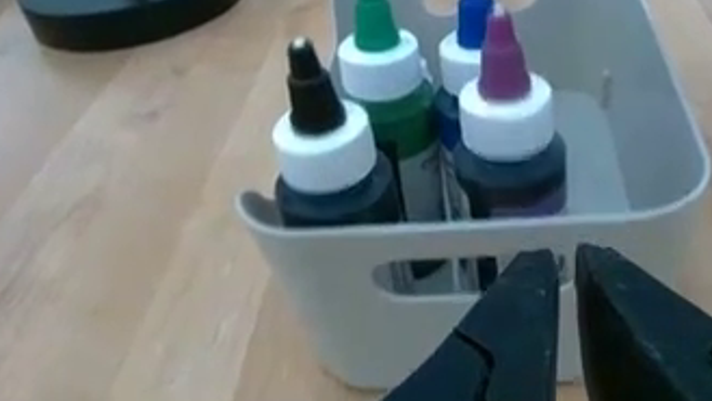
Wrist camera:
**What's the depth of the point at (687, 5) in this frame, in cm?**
43.9

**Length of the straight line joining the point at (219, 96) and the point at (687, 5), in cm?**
31.2

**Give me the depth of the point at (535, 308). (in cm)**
8.0

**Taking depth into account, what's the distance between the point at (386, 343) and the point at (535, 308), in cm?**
15.6

